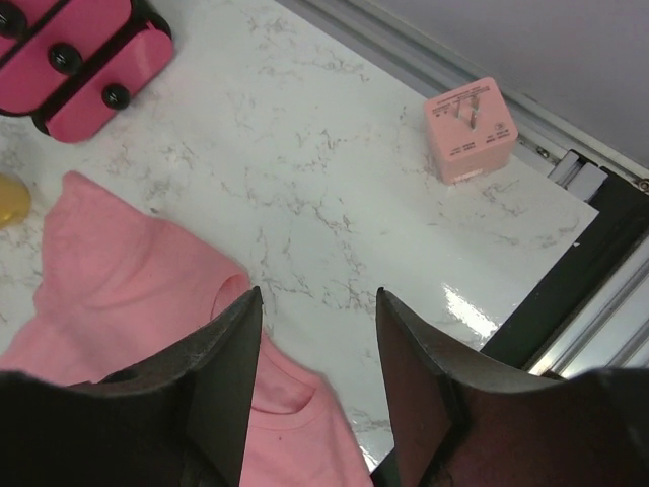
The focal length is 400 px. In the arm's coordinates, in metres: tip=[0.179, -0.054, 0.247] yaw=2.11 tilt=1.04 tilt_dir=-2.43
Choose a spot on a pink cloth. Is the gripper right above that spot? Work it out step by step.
Pink cloth: pixel (132, 283)
Spot straight below the gripper: (391, 301)
Offset right in the picture ≈ -0.288 m
Offset up in the picture ≈ 0.022 m
Picture right, in the arm's axes = (cos(yaw), sin(yaw)) = (cos(2.11), sin(2.11)) = (-0.513, 0.858)
Picture up, in the arm's axes = (-sin(yaw), cos(yaw)) = (-0.858, -0.513)
Move = offset right × picture right + offset up × picture up = -0.288 × (-0.513, 0.858) + 0.022 × (-0.858, -0.513) = (0.129, -0.258) m
Target = tip + move = (0.179, -0.054) + (0.129, -0.258) = (0.308, -0.312) m
Length of the move = √(0.129² + (-0.258)²) = 0.288 m
Lined up (within 0.02 m)? 0.288 ≥ 0.02, so no
